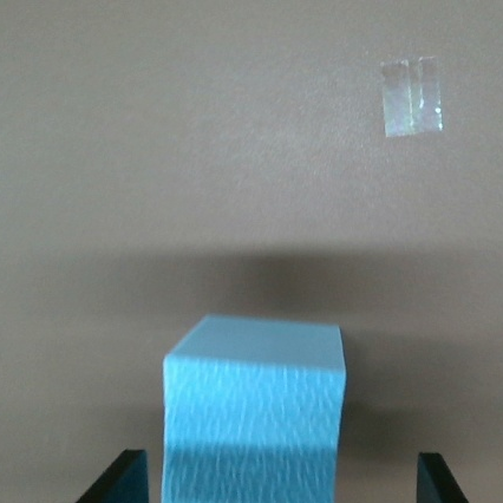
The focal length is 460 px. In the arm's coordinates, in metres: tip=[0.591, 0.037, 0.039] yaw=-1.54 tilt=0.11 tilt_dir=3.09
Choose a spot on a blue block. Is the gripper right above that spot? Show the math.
Blue block: at (253, 439)
Where the gripper would land: (284, 461)
Offset right in the image ~ -0.007 m
Offset up in the image ~ 0.018 m
Image right, in the arm's axes = (cos(yaw), sin(yaw)) = (cos(-1.54), sin(-1.54)) = (0.031, -1.000)
Image up, in the arm's axes = (-sin(yaw), cos(yaw)) = (1.000, 0.031)
Move = offset right * image right + offset up * image up = -0.007 * (0.031, -1.000) + 0.018 * (1.000, 0.031) = (0.018, 0.008) m
Target = tip + move = (0.591, 0.037) + (0.018, 0.008) = (0.609, 0.045) m
Distance to move = sqrt(0.018**2 + 0.008**2) = 0.01970 m
Lined up (within 0.02 m)? 0.01970 < 0.02, so yes
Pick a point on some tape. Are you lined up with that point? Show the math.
Tape: at (411, 98)
Where the gripper would land: (284, 461)
Offset right in the image ~ 0.054 m
Offset up in the image ~ 0.132 m
Image right, in the arm's axes = (cos(yaw), sin(yaw)) = (cos(-1.54), sin(-1.54)) = (0.031, -1.000)
Image up, in the arm's axes = (-sin(yaw), cos(yaw)) = (1.000, 0.031)
Move = offset right * image right + offset up * image up = 0.054 * (0.031, -1.000) + 0.132 * (1.000, 0.031) = (0.134, -0.050) m
Target = tip + move = (0.591, 0.037) + (0.134, -0.050) = (0.725, -0.013) m
Distance to move = sqrt(0.134**2 + (-0.050)**2) = 0.143 m
Lined up (within 0.02 m)? 0.143 >= 0.02, so no
